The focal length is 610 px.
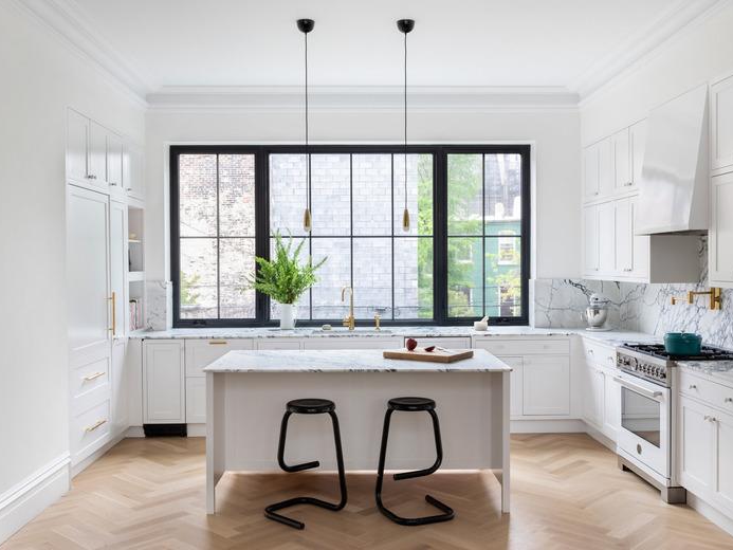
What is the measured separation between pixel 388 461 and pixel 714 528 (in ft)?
6.42

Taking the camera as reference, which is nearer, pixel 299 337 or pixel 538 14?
pixel 538 14

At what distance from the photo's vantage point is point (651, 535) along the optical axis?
341 centimetres

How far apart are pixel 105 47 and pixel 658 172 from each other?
416cm

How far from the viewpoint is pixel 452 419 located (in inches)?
160

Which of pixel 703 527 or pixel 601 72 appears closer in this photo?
pixel 703 527

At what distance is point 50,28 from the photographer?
403 cm

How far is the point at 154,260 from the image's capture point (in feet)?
19.4

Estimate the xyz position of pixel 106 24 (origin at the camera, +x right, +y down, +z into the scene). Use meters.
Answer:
(-1.82, -1.75, 4.28)

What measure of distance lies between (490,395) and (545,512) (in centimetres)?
78

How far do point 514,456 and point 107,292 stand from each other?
11.6ft

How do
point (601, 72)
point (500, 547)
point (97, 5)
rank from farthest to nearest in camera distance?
point (601, 72)
point (97, 5)
point (500, 547)

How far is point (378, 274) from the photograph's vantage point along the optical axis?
20.1 ft

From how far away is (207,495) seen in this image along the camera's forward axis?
3750 mm

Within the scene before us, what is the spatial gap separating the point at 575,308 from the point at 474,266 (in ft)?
3.51

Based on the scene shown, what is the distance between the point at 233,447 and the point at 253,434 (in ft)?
0.53

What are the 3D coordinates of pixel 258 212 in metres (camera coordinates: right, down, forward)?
(-1.07, -0.62, 6.05)

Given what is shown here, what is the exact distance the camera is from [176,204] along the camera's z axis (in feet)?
19.9

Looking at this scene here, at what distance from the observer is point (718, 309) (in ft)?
14.0

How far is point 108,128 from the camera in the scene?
4.97 metres

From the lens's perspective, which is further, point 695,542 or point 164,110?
point 164,110

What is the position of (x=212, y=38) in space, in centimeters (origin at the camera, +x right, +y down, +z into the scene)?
(-115, -176, 455)

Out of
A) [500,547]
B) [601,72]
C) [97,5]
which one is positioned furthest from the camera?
[601,72]
